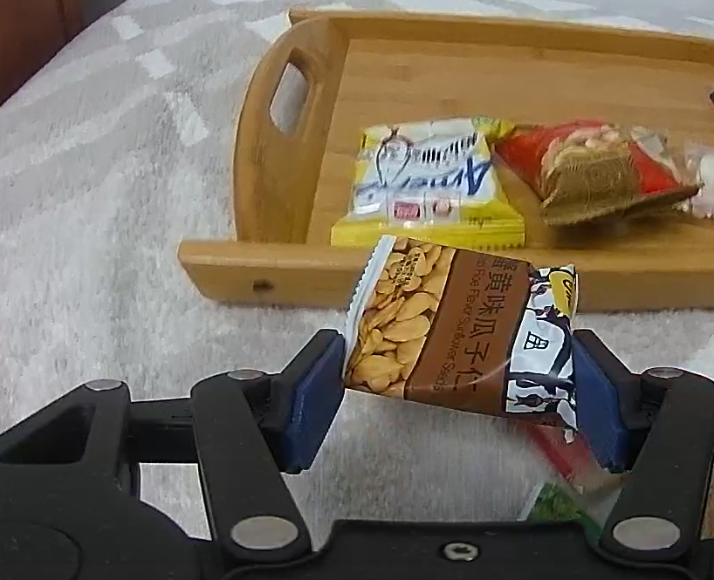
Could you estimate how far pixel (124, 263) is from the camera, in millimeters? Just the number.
271
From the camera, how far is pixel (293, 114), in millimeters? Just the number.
326
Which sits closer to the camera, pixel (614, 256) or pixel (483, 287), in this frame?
pixel (483, 287)
